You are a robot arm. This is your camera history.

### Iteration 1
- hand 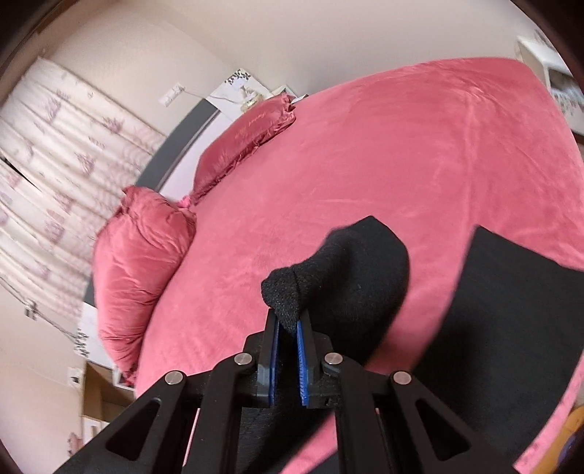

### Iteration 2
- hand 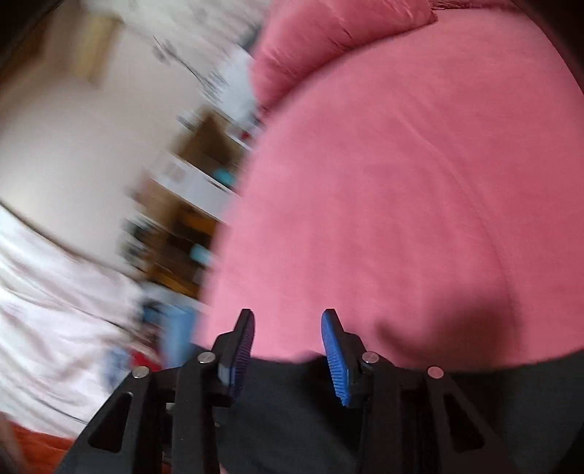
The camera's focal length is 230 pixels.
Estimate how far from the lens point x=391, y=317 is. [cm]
15.0
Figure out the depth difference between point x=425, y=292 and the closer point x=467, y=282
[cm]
2.1
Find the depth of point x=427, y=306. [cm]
13.1
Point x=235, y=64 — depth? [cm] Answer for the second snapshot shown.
119.6
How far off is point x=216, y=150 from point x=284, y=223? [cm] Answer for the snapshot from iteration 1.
81.0
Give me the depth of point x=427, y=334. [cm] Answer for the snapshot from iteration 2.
12.2
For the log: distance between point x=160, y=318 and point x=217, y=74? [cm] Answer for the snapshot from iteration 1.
209.1
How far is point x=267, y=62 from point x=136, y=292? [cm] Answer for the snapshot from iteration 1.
200.4
